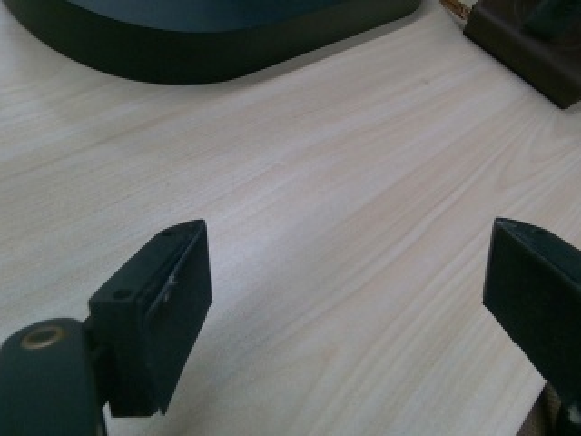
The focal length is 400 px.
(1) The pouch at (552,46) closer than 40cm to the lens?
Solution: Yes.
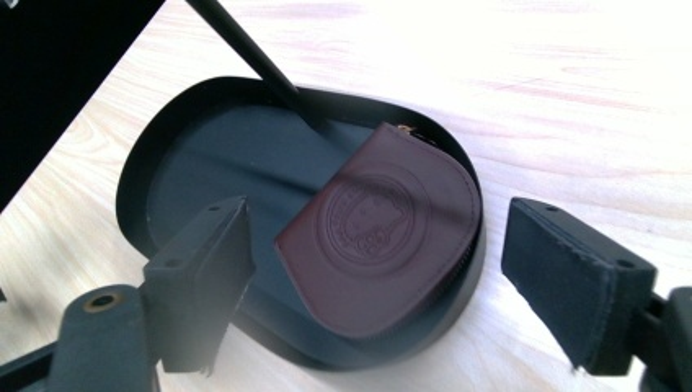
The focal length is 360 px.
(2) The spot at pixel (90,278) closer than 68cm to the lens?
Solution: Yes.
